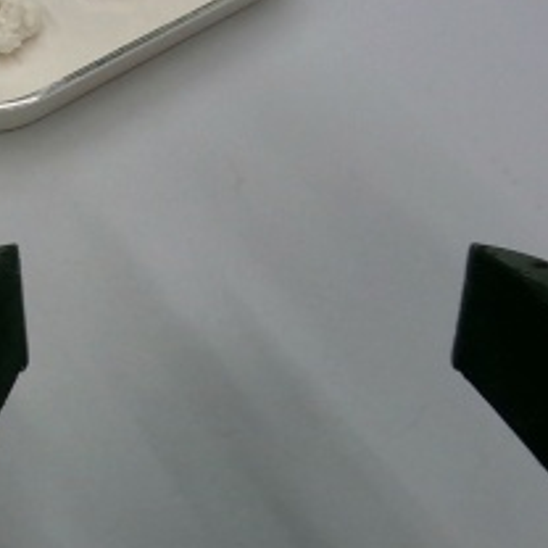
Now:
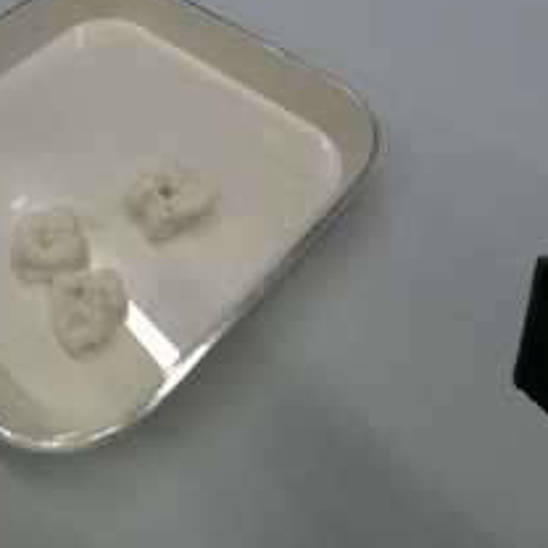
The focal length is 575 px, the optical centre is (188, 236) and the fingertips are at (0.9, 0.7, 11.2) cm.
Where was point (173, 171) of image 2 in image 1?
out of view
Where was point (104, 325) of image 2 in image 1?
[15, 36]
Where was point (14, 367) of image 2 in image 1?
out of view
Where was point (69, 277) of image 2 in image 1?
out of view
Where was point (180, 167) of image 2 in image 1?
out of view
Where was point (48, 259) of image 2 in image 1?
out of view
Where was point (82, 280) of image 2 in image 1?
out of view
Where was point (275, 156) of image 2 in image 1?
out of view
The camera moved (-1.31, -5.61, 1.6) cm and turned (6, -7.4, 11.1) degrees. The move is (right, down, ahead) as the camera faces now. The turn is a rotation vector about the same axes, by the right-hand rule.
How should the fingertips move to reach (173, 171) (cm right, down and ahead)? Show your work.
Same point in image 1: out of view, so can't triangulate
Depth ≈ 18.4 cm
Right of the camera = (x - centre x) * depth / focal length = (173 - 188) * 18.4 / 575 = -0.5 cm
Down from the camera = (y - centre y) * depth / focal length = (171 - 236) * 18.4 / 575 = -2.1 cm
Offset = (right, down, depth) - fingertips = (-0.5, -2.1, 18.4) - (0.9, 0.7, 11.2) = (-1.4, -2.8, 7.2) cm
Would closing now pinch that exact spot? no
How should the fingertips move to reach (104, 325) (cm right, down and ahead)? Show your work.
Same point in image 1: (15, 36)
Lens distortion: small
Corrected for the turn = (15, 36) rotated by (-6, 7.4, -11.1) degrees = (69, 134)
Disparity in y = 134 - 325 = -191 px
Pixels from centre = 134 - 236 = -102 px
Depth = (focal length * move down - pixels from centre * move ahead) / disparity = (575 * (-5.61) - (-102) * 1.6) / (-191) = (-3225.75 - (-163.2)) / (-191) = -3062.55 / (-191) = 16.0 cm
Right of the camera = (x - centre x) * depth / focal length = (104 - 188) * 16.0 / 575 = -2.3 cm
Down from the camera = (y - centre y) * depth / focal length = (325 - 236) * 16.0 / 575 = 2.5 cm
Offset = (right, down, depth) - fingertips = (-2.3, 2.5, 16.0) - (0.9, 0.7, 11.2) = (-3.2, 1.8, 4.8) cm
Would closing now pinch that exact spot? no
